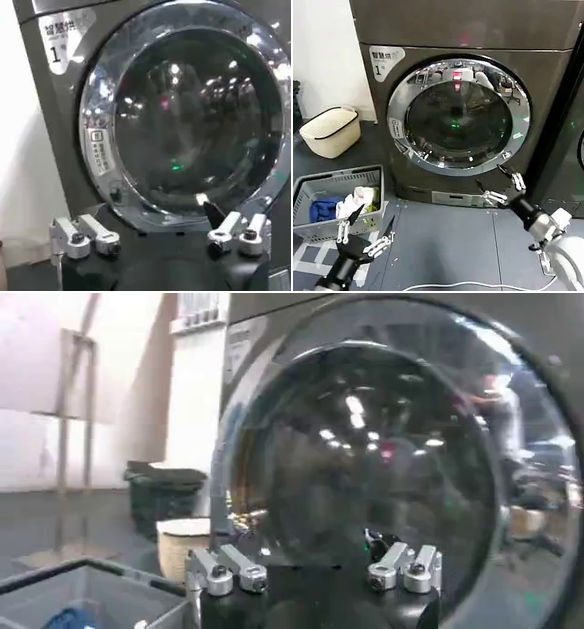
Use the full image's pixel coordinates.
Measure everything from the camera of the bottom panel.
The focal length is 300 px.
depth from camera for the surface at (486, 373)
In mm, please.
Roughly 349 mm from the viewpoint.

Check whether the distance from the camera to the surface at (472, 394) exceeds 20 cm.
yes

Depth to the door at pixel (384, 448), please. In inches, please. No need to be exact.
Its depth is about 18 in.

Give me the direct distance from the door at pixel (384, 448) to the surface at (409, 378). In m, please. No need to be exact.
Roughly 0.11 m in a straight line.

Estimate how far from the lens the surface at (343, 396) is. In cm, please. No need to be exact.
I'd say 49 cm.

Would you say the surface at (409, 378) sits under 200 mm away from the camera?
no

